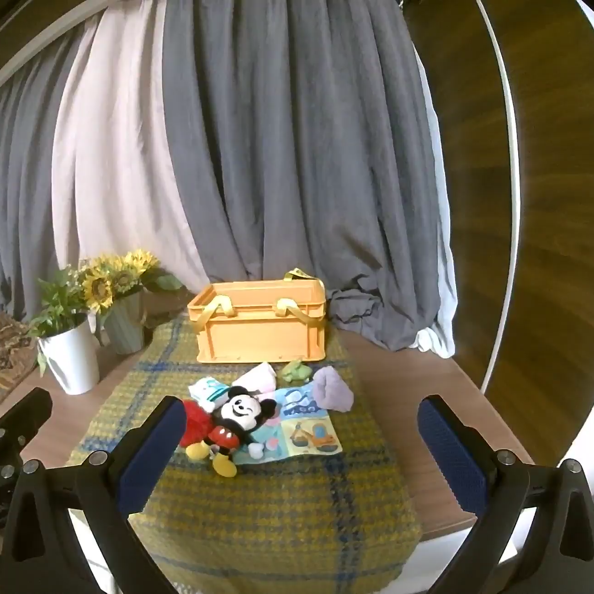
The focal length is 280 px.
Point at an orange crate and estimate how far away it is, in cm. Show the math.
Position in the image: (261, 327)
Edges: (189, 319), (326, 315)
Size in the image = sqrt((326 - 189)^2 + (319 - 315)^2) = 137 px
Real size: about 28.9 cm
Distance = focal length * real size / size in the image = 280 * 28.9 / 137 = 59.1 cm
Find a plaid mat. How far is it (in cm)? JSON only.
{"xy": [261, 512], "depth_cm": 27.7}
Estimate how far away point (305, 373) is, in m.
0.54
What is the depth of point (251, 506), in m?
0.29
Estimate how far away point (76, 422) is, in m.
0.39
